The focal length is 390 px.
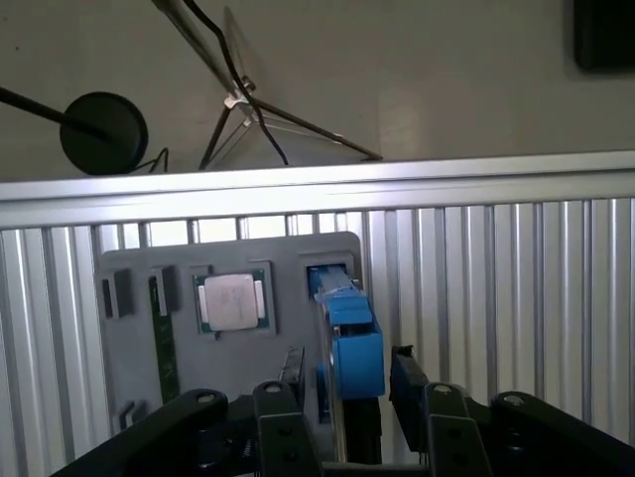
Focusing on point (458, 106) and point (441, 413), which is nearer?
point (441, 413)

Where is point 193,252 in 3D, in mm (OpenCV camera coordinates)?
(-98, 7, 312)

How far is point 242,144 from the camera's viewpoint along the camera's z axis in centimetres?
110.0

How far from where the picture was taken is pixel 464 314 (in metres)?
0.323

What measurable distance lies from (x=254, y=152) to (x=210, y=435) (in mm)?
1054

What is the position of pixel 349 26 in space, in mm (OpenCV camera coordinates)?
(94, -624, 1120)

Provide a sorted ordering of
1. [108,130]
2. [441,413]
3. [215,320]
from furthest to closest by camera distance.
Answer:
[108,130]
[215,320]
[441,413]

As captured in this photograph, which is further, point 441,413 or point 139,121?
point 139,121

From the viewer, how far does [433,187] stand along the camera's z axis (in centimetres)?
32.2

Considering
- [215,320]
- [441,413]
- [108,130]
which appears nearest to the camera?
[441,413]

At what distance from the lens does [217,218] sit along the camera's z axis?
0.318m

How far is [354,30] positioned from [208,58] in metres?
0.423

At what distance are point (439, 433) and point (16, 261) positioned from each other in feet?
1.175

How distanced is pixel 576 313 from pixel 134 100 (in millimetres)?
1187

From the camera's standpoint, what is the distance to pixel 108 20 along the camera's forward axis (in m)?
1.116

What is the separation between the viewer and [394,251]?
1.058 ft

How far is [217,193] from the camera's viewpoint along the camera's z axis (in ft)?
1.038

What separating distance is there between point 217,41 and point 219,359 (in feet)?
3.535

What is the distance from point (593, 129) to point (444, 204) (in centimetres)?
110.0

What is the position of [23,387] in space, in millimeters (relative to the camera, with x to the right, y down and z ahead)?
(-241, 117, 319)

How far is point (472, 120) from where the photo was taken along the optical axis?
1125mm

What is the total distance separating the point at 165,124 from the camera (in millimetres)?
1123

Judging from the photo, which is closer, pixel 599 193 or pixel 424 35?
pixel 599 193
